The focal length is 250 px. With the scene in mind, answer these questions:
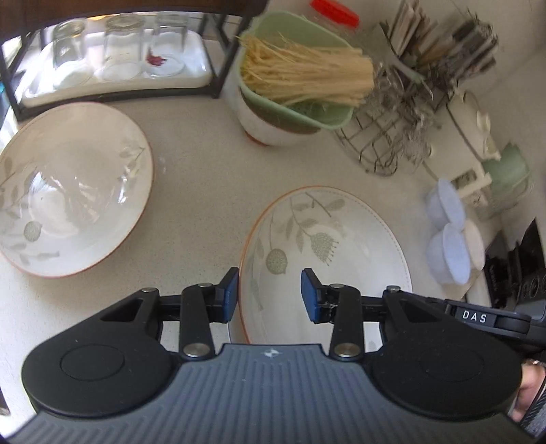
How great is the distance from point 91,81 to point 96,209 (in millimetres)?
187

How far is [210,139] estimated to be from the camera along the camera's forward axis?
0.297 metres

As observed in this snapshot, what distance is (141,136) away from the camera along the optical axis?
0.220 meters

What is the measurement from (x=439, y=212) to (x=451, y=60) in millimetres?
433

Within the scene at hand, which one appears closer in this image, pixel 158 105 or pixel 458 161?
pixel 158 105

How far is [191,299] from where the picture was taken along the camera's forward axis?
87 mm

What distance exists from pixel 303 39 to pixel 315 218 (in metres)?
0.220

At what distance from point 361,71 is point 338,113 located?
0.187 ft

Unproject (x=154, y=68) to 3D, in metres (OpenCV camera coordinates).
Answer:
(-0.161, -0.199, 0.281)

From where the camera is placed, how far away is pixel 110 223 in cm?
19.9

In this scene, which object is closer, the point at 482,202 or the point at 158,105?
the point at 158,105

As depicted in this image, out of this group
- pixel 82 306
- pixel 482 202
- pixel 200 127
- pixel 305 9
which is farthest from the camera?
pixel 482 202

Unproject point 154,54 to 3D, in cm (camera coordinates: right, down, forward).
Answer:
(-16.3, -22.0, 27.4)

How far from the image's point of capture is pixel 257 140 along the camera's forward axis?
12.70 inches

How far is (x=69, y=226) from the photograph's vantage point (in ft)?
0.610

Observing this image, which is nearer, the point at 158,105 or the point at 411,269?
the point at 158,105

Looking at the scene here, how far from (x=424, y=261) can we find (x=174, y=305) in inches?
17.13

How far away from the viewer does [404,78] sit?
398mm

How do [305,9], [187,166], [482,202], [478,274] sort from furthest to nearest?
[482,202]
[478,274]
[305,9]
[187,166]

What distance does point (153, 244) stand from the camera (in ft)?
0.729

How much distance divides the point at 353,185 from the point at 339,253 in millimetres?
181

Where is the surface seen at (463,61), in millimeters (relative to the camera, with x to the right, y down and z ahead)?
(499, -398, 432)

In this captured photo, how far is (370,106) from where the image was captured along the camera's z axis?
40.1cm
